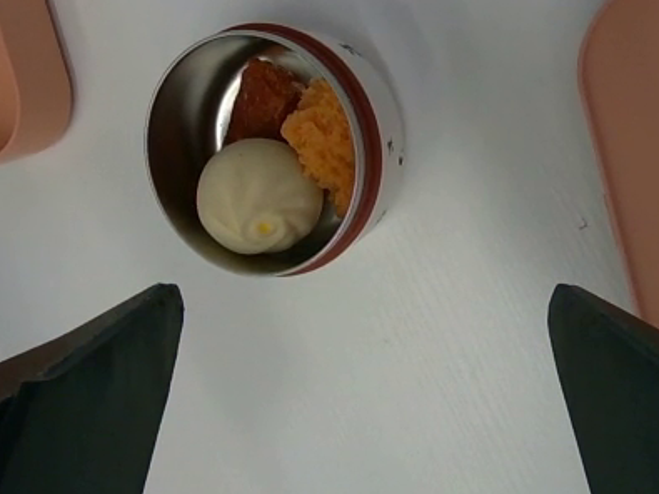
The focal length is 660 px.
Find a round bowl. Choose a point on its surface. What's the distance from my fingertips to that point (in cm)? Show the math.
Where the fingertips would meet: pixel (362, 299), depth ≈ 14.9 cm
Round bowl: pixel (191, 107), depth ≈ 31.2 cm
Ahead = object depth - fingertip depth = 31.2 - 14.9 = 16.3 cm
Right of the fingertips ≈ -8.4 cm
Down from the fingertips ≈ -7.0 cm
Total distance = √(ahead² + right² + down²) = √(16.3² + (-8.4)² + (-7.0)²) = 19.6 cm
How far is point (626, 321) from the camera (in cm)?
11.5
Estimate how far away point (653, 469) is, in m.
0.096
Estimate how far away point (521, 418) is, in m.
0.325
